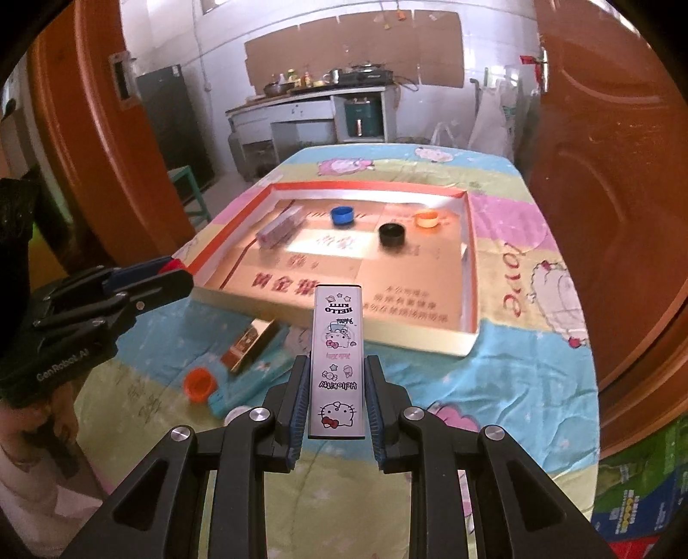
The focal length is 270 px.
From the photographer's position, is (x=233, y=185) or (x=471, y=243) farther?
(x=233, y=185)

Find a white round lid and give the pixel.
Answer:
(234, 413)

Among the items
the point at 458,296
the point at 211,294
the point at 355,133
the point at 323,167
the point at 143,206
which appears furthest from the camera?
the point at 355,133

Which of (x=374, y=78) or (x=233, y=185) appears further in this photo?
(x=233, y=185)

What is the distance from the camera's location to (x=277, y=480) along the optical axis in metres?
0.145

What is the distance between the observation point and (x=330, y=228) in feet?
1.058

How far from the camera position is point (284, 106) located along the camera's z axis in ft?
4.723

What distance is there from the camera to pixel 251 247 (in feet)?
1.047

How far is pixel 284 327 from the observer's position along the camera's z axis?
0.235m

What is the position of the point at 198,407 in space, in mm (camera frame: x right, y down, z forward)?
(-121, 97, 190)

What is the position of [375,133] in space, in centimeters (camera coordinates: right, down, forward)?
(23.9, -107.3, 152.3)

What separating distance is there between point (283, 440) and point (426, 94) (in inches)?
84.40

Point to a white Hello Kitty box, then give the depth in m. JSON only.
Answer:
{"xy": [338, 357], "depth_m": 0.119}

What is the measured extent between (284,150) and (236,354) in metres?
2.019

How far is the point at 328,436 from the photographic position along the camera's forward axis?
0.329 ft

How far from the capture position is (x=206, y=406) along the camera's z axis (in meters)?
0.191

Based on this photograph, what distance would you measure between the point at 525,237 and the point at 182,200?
266.8 centimetres

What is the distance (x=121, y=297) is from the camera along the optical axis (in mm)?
106

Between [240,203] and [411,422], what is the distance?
456mm
